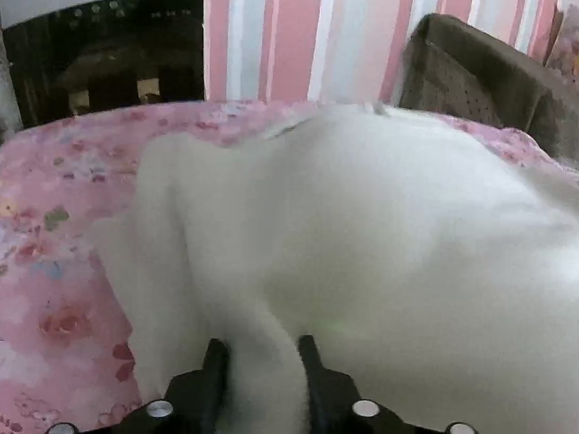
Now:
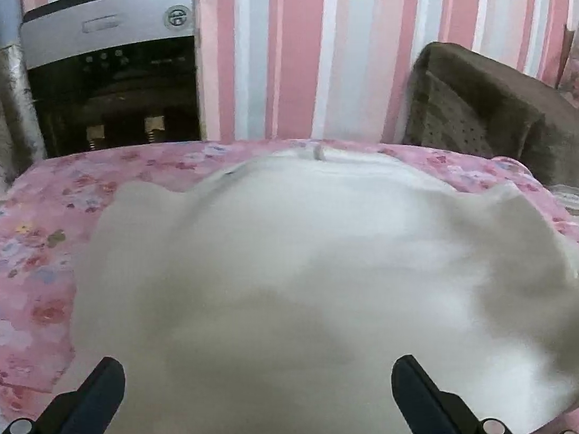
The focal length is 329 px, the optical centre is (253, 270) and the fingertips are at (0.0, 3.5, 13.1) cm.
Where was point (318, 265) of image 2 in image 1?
[432, 235]
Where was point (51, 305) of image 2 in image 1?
[68, 311]
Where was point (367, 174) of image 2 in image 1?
[433, 134]
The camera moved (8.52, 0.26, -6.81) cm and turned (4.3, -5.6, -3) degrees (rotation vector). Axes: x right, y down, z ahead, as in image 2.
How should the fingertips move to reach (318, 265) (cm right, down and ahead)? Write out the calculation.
Same point in image 1: (432, 235)
Lens distortion: too large to triangulate
Depth ≈ 22.1 cm
Right of the camera = (x − centre x) × depth / focal length = (318 − 253) × 22.1 / 329 = 4.4 cm
Down from the camera = (y − centre y) × depth / focal length = (265 − 270) × 22.1 / 329 = -0.3 cm
From the fingertips = (right, down, depth) − fingertips = (4.4, -0.3, 22.1) − (0.0, 3.5, 13.1) = (4.4, -3.8, 9.0) cm
Would the fingertips close on that exact spot? no
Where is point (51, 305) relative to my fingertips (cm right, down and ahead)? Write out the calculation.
Same point in image 1: (68, 311)
Lens distortion: too large to triangulate
Depth ≈ 26.0 cm
Right of the camera ≈ -18.7 cm
Down from the camera ≈ 3.2 cm
From the fingertips = (right, down, depth) − fingertips = (-18.7, 3.2, 26.0) − (0.0, 3.5, 13.1) = (-18.7, -0.3, 12.9) cm
Would the fingertips close on that exact spot? no
